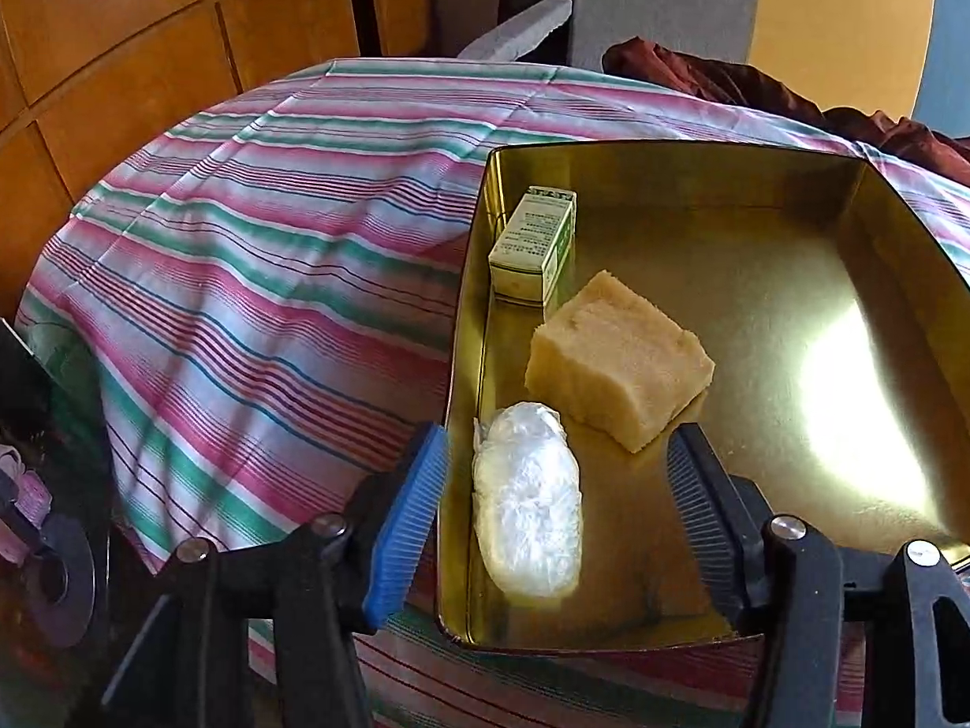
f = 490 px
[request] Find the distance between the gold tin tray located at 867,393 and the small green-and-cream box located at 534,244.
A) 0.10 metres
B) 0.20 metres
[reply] B
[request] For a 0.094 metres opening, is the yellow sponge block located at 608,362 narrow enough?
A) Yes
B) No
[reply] A
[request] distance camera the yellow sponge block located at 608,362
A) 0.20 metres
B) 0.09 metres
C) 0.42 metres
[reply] A
